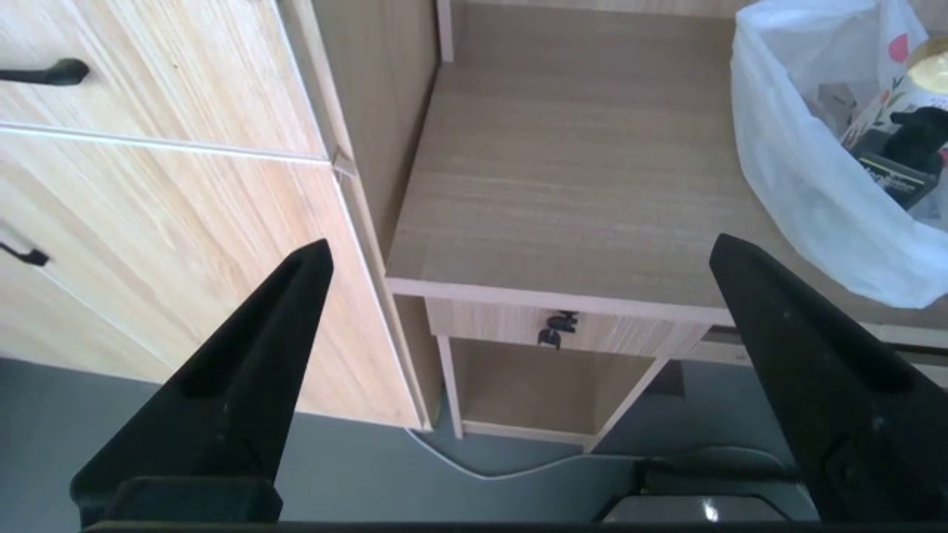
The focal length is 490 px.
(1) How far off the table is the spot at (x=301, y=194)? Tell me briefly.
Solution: It's 6.7 cm up.
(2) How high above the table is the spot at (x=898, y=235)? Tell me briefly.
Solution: It's 8.7 cm up.
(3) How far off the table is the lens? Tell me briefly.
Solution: The camera is at 37.1 cm.
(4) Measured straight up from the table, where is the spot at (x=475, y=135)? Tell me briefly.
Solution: It's 0.0 cm up.
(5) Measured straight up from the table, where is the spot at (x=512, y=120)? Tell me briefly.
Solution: Its height is 0.0 cm.
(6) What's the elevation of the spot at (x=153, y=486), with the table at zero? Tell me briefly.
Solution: Its height is 30.0 cm.
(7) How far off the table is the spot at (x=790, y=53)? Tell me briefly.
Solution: Its height is 5.8 cm.
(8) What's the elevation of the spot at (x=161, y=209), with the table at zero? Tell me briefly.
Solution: It's 2.1 cm up.
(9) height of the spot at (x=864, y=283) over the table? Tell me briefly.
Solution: Its height is 3.6 cm.
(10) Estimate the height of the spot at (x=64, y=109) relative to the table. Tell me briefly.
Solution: It's 13.2 cm up.
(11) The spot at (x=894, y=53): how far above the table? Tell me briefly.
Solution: It's 9.2 cm up.
